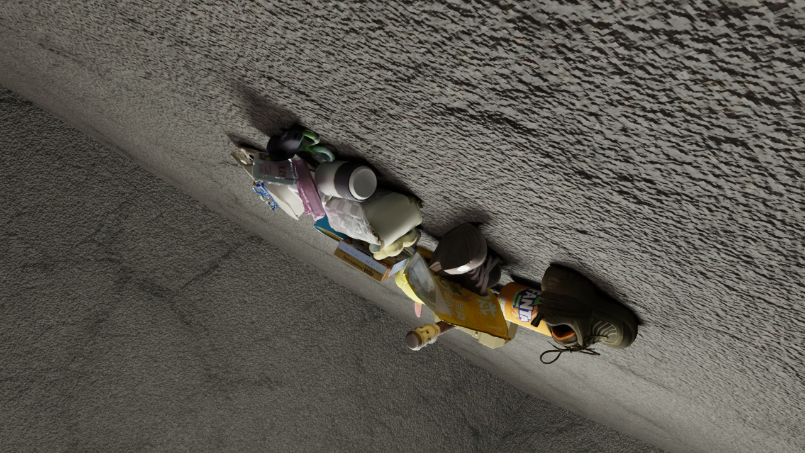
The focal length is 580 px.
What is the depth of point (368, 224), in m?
0.989
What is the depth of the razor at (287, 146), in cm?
98.8
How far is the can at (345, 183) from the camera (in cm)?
99.9
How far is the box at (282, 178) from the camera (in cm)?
105.2
